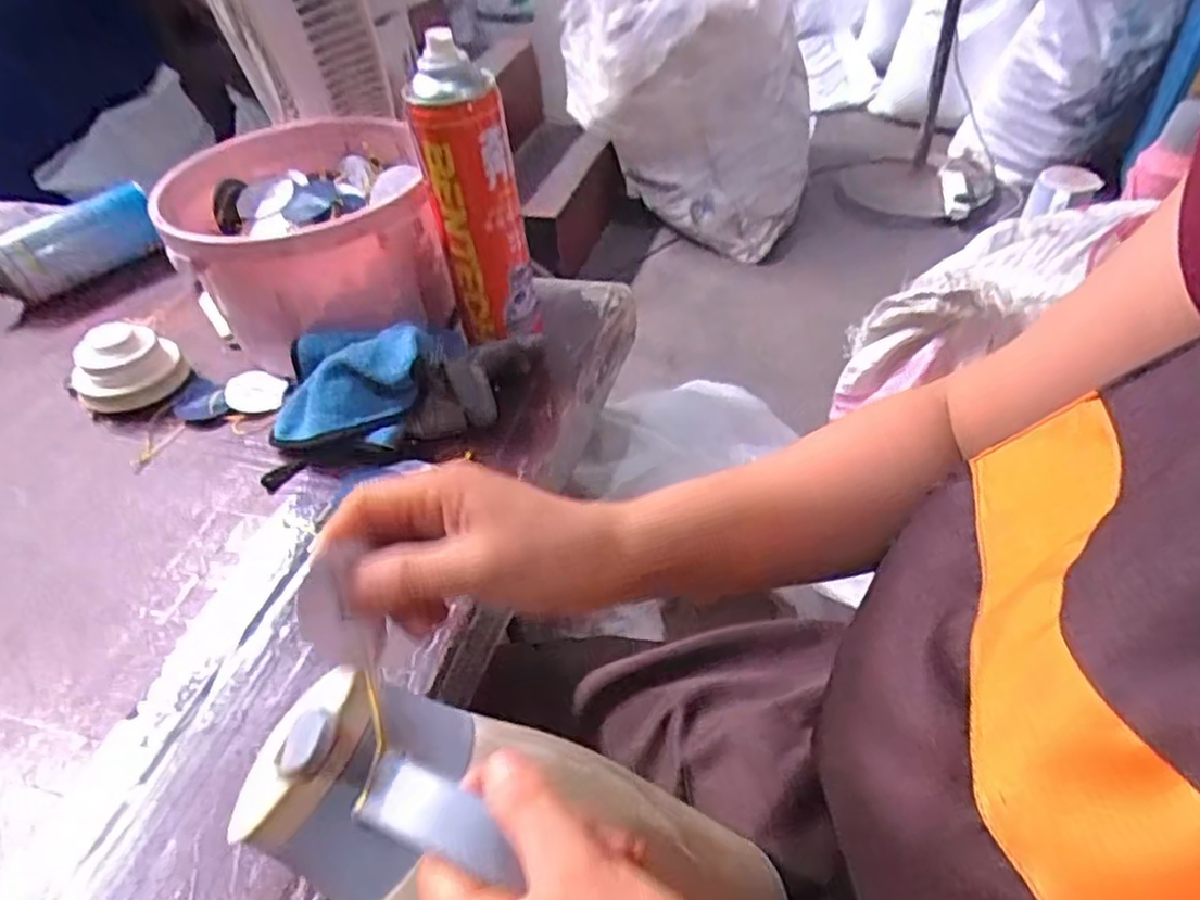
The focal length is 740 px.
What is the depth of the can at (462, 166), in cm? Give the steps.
Edges: (435, 26), (505, 339)
True size ≈ 23.8 cm
Apparent size = √((505 − 435)² + (339 − 26)²) = 321 px
Depth = focal length × true size / apparent size = 740 × 23.8 / 321 = 54.9 cm
